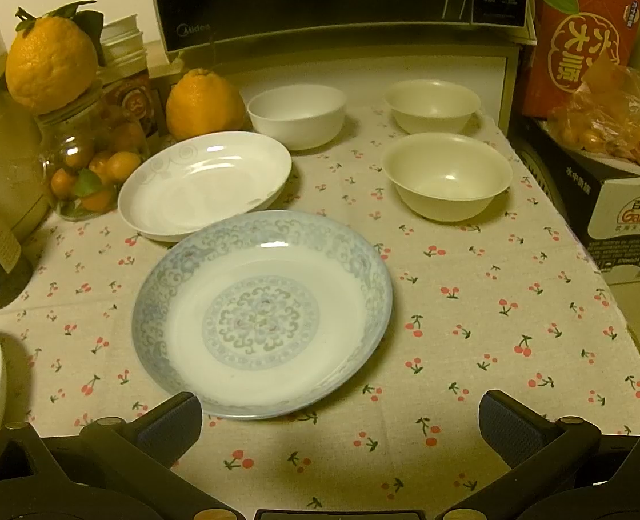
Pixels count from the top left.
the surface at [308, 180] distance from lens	0.41 m.
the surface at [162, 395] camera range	0.25 m.
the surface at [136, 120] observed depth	0.43 m.
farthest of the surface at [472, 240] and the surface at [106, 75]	The surface at [106, 75].
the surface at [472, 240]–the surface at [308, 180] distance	0.17 m.
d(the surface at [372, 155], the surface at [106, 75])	0.32 m.
